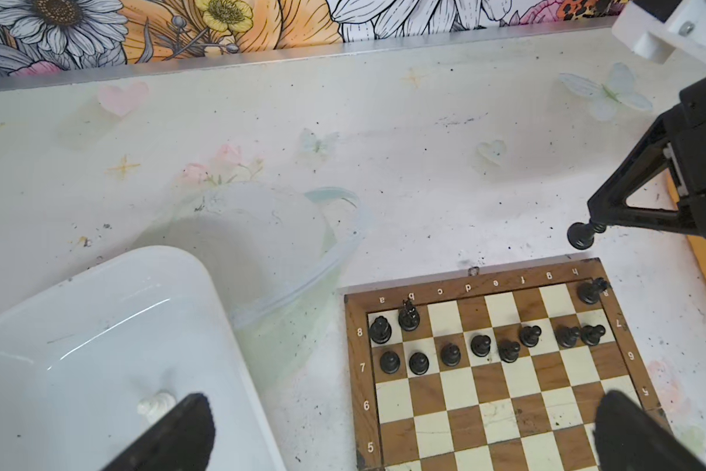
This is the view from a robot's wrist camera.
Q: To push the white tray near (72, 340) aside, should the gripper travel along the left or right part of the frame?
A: left
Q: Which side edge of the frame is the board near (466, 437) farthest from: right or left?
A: left
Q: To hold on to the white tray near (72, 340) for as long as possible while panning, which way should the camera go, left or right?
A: left
